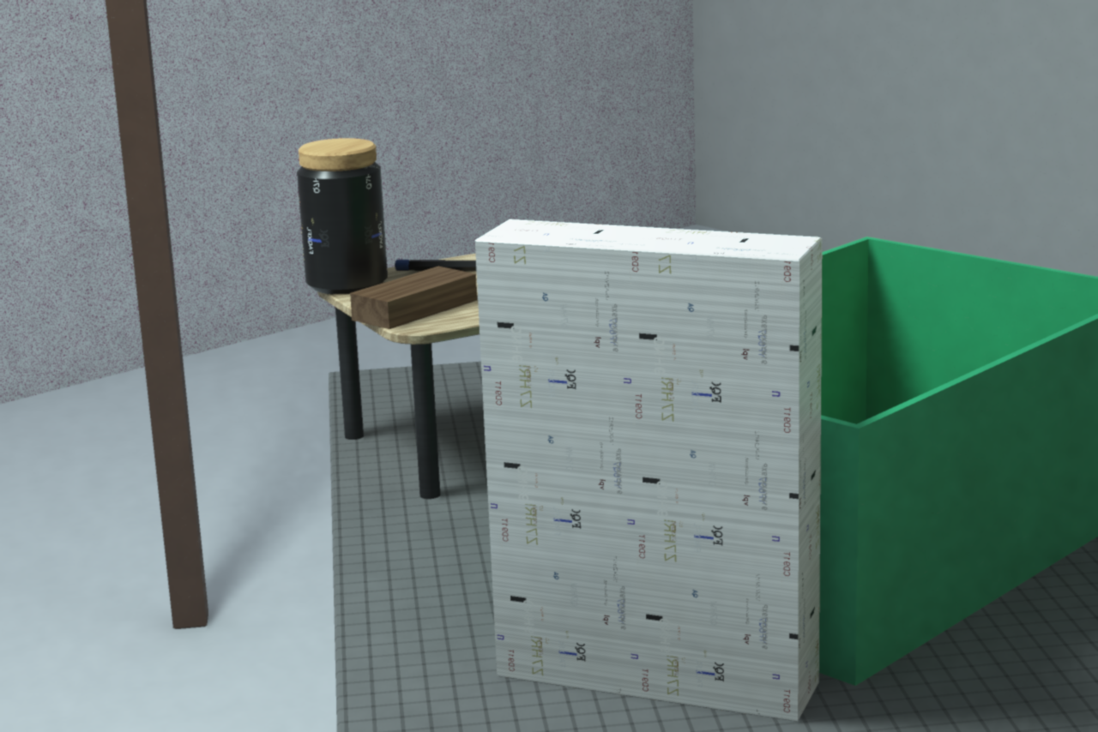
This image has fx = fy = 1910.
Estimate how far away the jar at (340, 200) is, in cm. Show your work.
Actual size ≈ 12.6 cm
Edge pixels: (336, 139), (348, 293)
Apparent size = sqrt((348 - 336)^2 + (293 - 139)^2) = 154 px
Distance from the camera = focal length * actual size / apparent size = 1910 * 12.6 / 154 = 156.3 cm
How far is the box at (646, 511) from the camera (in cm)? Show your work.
Actual size ≈ 29.1 cm
Edge pixels: (645, 697), (648, 227)
Apparent size = sqrt((648 - 645)^2 + (697 - 227)^2) = 470 px
Distance from the camera = focal length * actual size / apparent size = 1910 * 29.1 / 470 = 118.3 cm
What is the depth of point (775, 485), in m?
1.10
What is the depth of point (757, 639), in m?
1.14
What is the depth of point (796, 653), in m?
1.13
